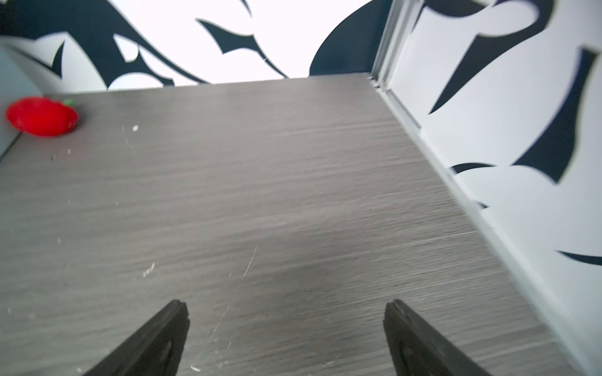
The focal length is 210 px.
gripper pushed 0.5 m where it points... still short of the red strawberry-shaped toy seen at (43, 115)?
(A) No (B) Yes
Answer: A
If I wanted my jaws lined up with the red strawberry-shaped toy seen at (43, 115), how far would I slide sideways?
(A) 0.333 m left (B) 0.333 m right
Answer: A
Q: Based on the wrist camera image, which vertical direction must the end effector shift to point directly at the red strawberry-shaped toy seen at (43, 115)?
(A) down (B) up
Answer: B
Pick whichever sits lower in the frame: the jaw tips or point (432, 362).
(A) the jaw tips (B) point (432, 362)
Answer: B
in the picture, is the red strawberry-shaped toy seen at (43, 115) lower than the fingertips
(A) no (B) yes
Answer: A
